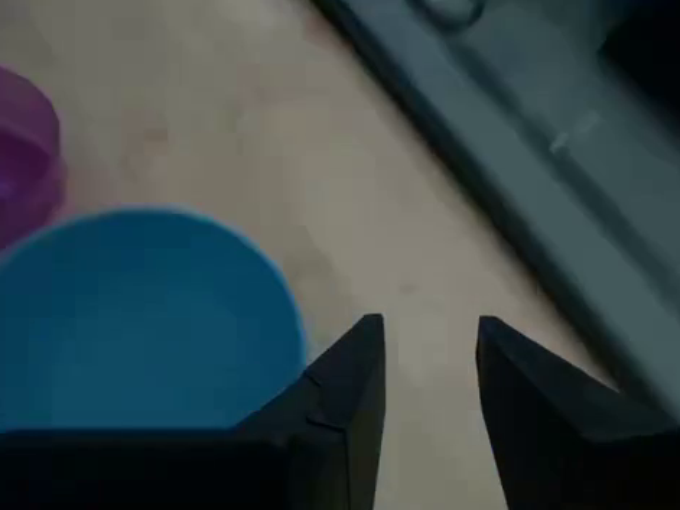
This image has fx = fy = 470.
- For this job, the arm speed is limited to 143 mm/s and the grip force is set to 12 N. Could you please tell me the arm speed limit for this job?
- 143 mm/s
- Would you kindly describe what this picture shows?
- In a dim, blurry view, the dark jaws of a gripper are open over a light tan surface, with a round blue bowl and part of a purple object at the left and a grey area beyond a dark edge at the upper right.
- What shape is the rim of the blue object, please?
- Round
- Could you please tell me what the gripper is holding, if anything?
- Nothing
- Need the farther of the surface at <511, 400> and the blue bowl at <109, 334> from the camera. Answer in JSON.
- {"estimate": "blue bowl at <109, 334>"}
